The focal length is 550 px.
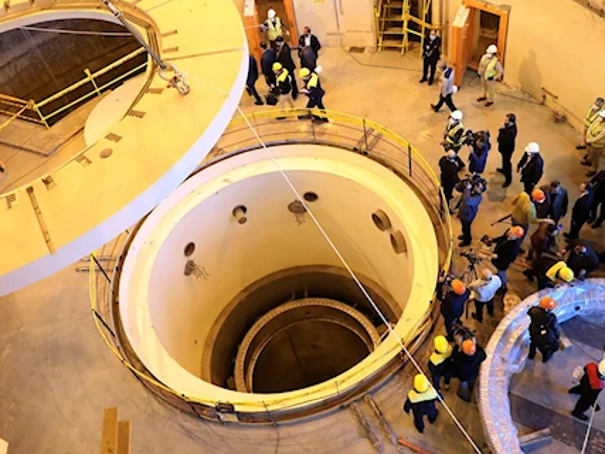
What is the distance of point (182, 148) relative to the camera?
6373 millimetres

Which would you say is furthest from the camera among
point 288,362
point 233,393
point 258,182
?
point 288,362

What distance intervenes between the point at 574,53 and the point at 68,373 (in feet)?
35.8

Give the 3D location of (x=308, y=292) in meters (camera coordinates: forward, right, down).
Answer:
(15.64, 0.16, 1.85)

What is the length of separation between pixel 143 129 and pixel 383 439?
5.27m

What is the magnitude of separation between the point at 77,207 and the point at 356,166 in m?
6.51

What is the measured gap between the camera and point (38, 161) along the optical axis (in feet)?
42.0

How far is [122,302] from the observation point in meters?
10.1

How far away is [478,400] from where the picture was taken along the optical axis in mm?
7479

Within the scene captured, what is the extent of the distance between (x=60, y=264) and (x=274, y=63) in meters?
8.25

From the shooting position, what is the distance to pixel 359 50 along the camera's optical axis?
14.6 m

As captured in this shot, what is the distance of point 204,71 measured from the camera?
7.20m

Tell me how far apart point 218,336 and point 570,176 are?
8855 millimetres

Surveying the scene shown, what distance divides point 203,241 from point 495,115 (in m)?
7.03

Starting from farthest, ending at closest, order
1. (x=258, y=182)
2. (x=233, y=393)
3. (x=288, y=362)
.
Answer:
(x=288, y=362), (x=258, y=182), (x=233, y=393)

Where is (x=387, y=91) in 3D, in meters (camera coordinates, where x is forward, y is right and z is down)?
(13.08, 2.02, -3.22)

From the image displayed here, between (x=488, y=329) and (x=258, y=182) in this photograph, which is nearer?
(x=488, y=329)

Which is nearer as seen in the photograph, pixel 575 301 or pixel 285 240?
pixel 575 301

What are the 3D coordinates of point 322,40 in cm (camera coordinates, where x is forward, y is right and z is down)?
(1490, 54, -504)

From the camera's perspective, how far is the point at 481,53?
1350 centimetres

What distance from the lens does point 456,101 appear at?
492 inches

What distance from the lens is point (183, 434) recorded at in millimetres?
8439

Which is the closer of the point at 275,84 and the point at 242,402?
the point at 242,402
